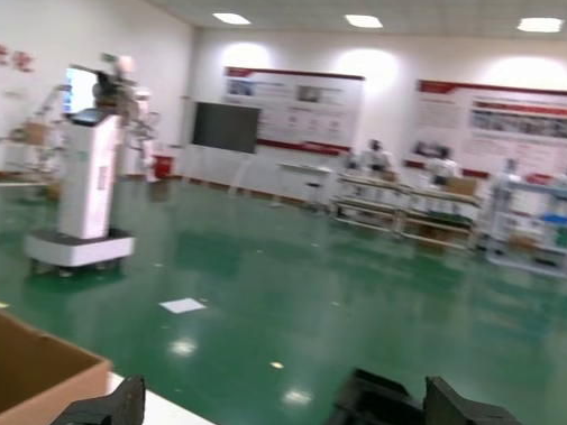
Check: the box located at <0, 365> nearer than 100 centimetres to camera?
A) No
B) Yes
B) Yes
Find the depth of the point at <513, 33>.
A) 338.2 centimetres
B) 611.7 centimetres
B) 611.7 centimetres
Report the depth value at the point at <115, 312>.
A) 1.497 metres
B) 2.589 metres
B) 2.589 metres
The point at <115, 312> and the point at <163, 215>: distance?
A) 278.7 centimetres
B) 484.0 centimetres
A) 278.7 centimetres
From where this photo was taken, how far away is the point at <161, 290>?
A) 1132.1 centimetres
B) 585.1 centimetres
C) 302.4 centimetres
C) 302.4 centimetres
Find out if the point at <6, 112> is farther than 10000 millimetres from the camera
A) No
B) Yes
A) No
